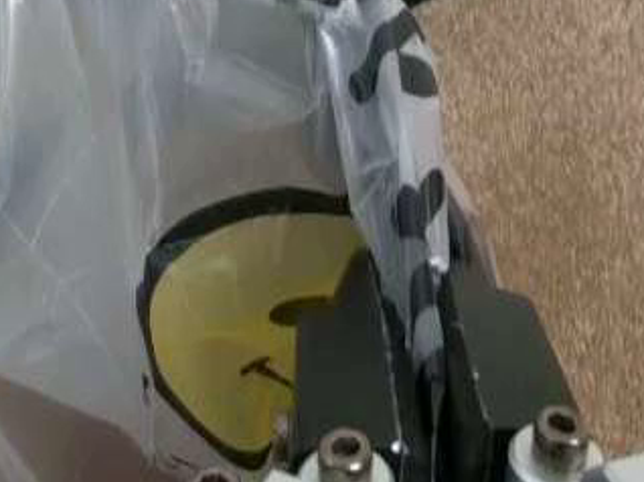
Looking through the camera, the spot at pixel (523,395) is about 9.7 cm away.
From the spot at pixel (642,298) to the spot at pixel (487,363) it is 28.7 cm.
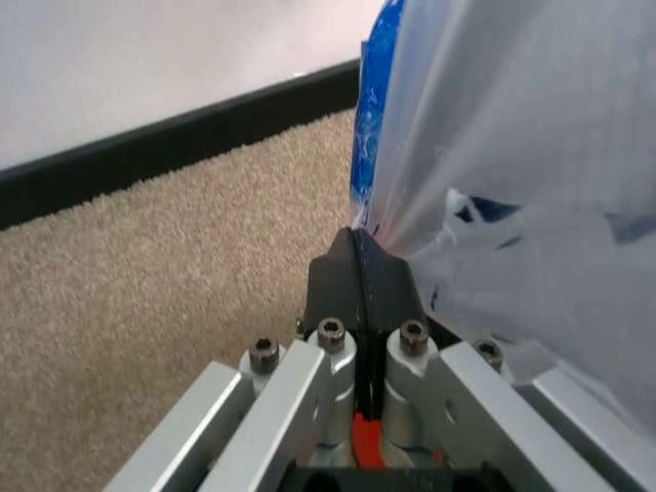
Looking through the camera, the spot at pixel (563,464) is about 5.6 cm away.
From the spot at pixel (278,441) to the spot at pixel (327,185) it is 33.2 cm.
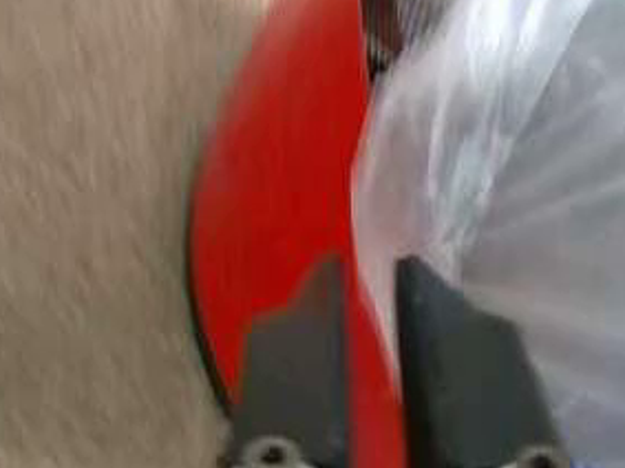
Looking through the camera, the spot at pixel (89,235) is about 30.5 cm away.
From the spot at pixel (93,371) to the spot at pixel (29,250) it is 4.5 cm.
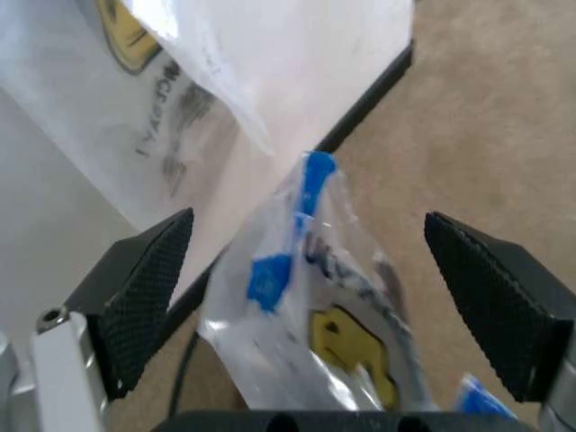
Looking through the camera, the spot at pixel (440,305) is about 51.0 cm away.
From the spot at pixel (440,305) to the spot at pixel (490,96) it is 39.3 cm.
